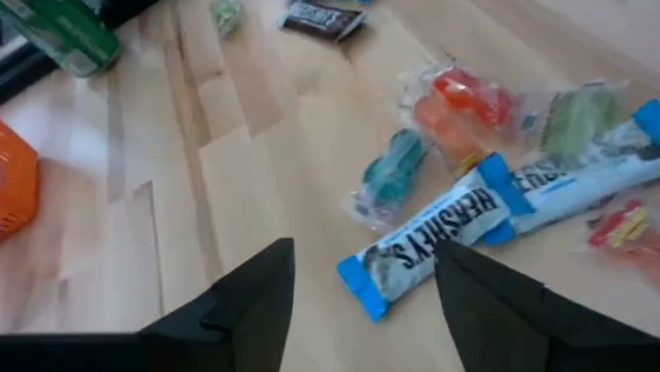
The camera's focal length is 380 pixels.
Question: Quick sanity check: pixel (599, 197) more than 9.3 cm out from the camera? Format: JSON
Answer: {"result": true}

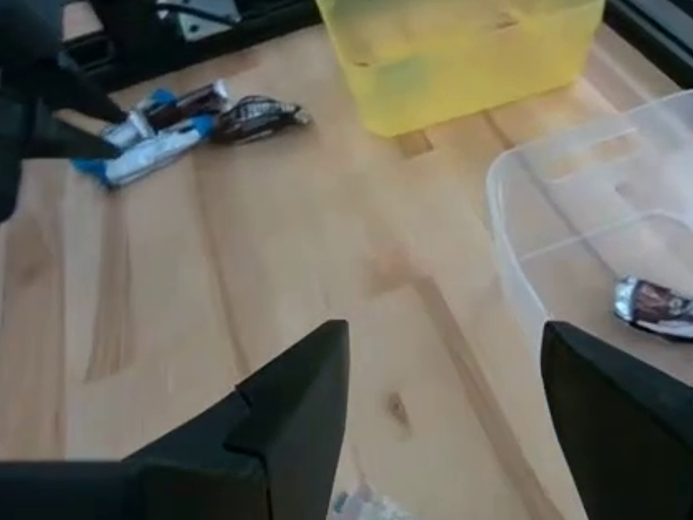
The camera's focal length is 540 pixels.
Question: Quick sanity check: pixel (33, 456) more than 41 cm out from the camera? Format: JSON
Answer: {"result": false}

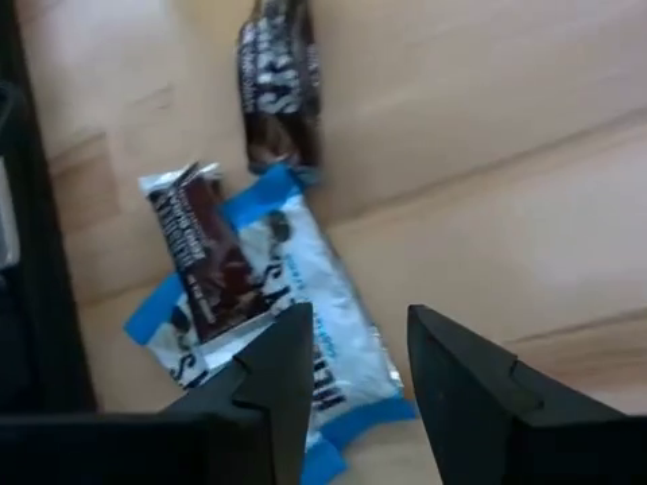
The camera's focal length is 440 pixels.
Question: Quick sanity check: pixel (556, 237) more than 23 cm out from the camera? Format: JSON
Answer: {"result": false}

